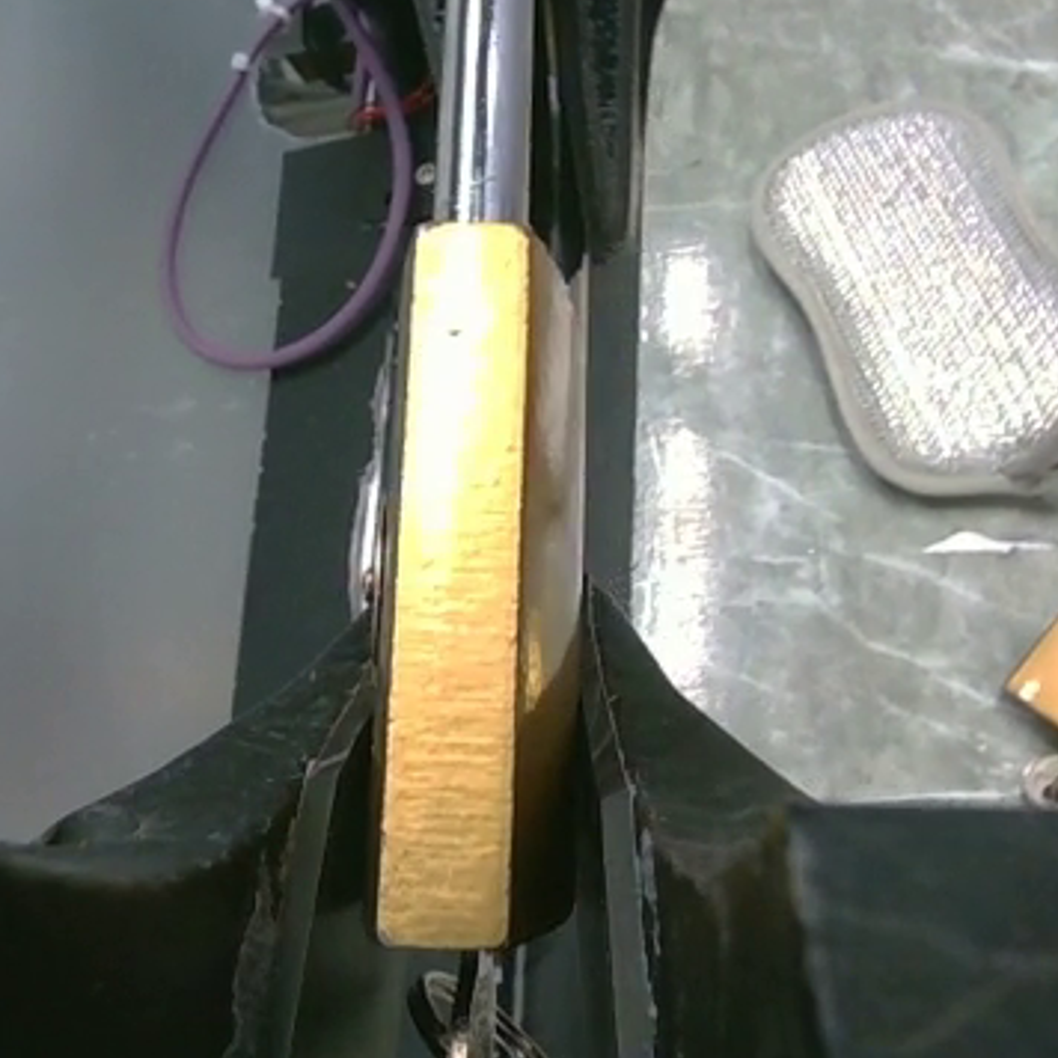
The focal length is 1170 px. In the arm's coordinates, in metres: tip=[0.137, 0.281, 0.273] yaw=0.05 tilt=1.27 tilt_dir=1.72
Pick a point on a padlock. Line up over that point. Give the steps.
Padlock: pixel (459, 417)
Where the gripper would land: (781, 807)
Error right in the image ~ 0.020 m (as if seen from straight overhead; perspective puts the point's pixel left of the landing spot)
Error up in the image ~ -0.001 m
Image right, in the arm's axes = (cos(yaw), sin(yaw)) = (cos(0.05), sin(0.05)) = (0.999, 0.050)
Image up, in the arm's axes = (-sin(yaw), cos(yaw)) = (-0.050, 0.999)
Move = error right * image right + error up * image up = 0.020 * (0.999, 0.050) + (-0.001) * (-0.050, 0.999) = (0.020, 0.000) m
Target = tip + move = (0.137, 0.281) + (0.020, 0.000) = (0.157, 0.281) m
Length of the move = sqrt(0.020**2 + 0.000**2) = 0.02000 m
Lined up before the move (within 0.02 m)? 0.02000 >= 0.02, so no
